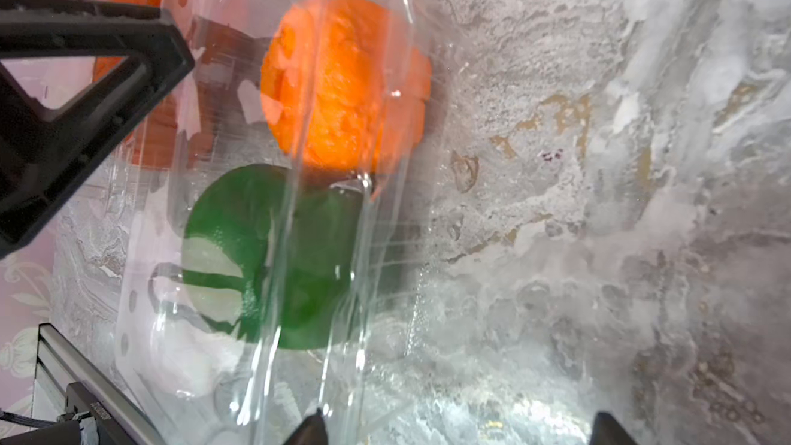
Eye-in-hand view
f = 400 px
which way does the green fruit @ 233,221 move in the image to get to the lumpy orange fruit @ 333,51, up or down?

up

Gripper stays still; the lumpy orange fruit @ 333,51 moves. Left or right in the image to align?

right

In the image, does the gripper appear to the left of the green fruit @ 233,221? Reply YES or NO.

NO

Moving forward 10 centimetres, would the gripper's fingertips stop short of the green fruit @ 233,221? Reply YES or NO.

NO

